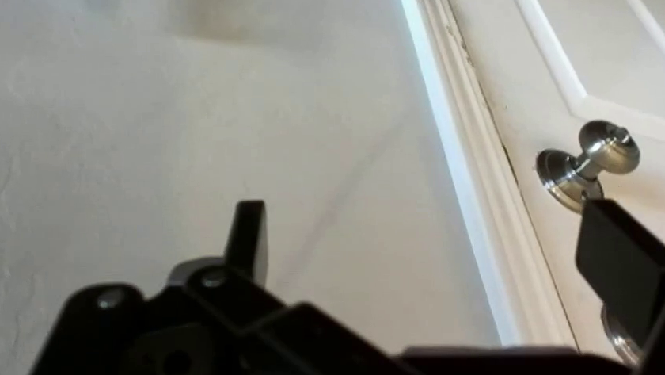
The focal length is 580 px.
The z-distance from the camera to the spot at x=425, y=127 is 45.9 cm.
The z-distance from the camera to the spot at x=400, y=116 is 45.3 cm.
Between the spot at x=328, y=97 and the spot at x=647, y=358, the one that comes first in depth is the spot at x=647, y=358.
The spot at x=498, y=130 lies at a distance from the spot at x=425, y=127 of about 7.9 cm.
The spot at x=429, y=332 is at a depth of 34.1 cm.
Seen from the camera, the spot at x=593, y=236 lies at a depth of 15.7 cm.
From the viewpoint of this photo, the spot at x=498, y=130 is 49.9 cm away.
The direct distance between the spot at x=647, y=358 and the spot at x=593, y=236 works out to 7.4 cm.
